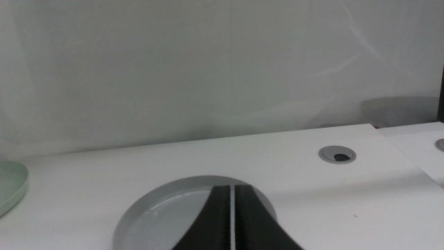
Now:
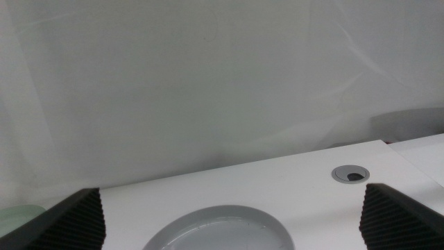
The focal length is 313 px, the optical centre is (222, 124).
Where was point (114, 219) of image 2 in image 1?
[97, 181]
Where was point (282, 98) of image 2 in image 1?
[276, 74]
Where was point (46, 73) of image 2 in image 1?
[32, 25]
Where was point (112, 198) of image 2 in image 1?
[97, 160]
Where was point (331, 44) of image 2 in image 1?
[332, 22]
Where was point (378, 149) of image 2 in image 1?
[366, 133]
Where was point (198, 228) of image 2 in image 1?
[182, 195]
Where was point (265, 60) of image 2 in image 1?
[263, 32]
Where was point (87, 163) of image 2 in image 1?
[71, 123]
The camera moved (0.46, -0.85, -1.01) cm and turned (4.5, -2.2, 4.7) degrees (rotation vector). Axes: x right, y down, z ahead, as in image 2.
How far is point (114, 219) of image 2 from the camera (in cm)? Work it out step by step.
In image 1: (97, 181)
Lens distortion: small
Without the rotation = (97, 181) rotated by (-4.5, 2.2, -4.7) degrees = (115, 215)
Parallax in y = 215 - 219 = -4 px, too small to triangulate
Depth by eye ≈ 50.1 cm
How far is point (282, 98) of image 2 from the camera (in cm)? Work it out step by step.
In image 1: (276, 74)
Lens distortion: small
Without the rotation = (276, 74) rotated by (-4.5, 2.2, -4.7) degrees = (285, 94)
Parallax in y = 94 - 98 = -4 px, too small to triangulate
Depth by eye ≈ 61.6 cm
